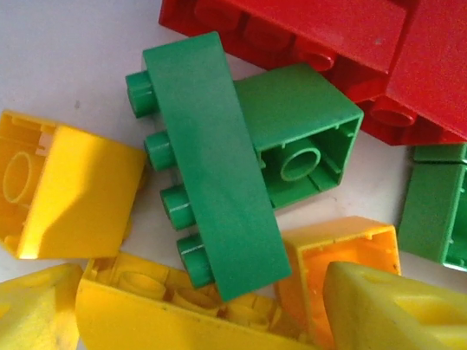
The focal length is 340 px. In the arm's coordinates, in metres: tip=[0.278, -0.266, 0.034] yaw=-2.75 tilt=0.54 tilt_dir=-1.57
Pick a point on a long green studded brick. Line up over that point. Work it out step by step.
Long green studded brick: pixel (236, 251)
Going straight down, the gripper lands at: (204, 280)
Error right in the image ~ 0.005 m
Error up in the image ~ 0.011 m
Image right, in the arm's axes = (cos(yaw), sin(yaw)) = (cos(-2.75), sin(-2.75)) = (-0.924, -0.382)
Image up, in the arm's axes = (-sin(yaw), cos(yaw)) = (0.382, -0.924)
Move = error right * image right + error up * image up = 0.005 * (-0.924, -0.382) + 0.011 * (0.382, -0.924) = (0.000, -0.012) m
New position = tip + move = (0.278, -0.266) + (0.000, -0.012) = (0.278, -0.278) m
Distance to move = sqrt(0.000**2 + (-0.012)**2) = 0.012 m
Lined up before the move (within 0.02 m)? 0.012 < 0.02, so yes
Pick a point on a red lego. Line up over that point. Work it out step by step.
Red lego: pixel (280, 10)
Going straight down, the gripper lands at: (204, 280)
Error right in the image ~ 0.017 m
Error up in the image ~ 0.070 m
Image right, in the arm's axes = (cos(yaw), sin(yaw)) = (cos(-2.75), sin(-2.75)) = (-0.924, -0.382)
Image up, in the arm's axes = (-sin(yaw), cos(yaw)) = (0.382, -0.924)
Move = error right * image right + error up * image up = 0.017 * (-0.924, -0.382) + 0.070 * (0.382, -0.924) = (0.011, -0.071) m
New position = tip + move = (0.278, -0.266) + (0.011, -0.071) = (0.289, -0.337) m
Distance to move = sqrt(0.011**2 + (-0.071)**2) = 0.072 m
Lined up before the move (within 0.02 m)? 0.072 >= 0.02, so no
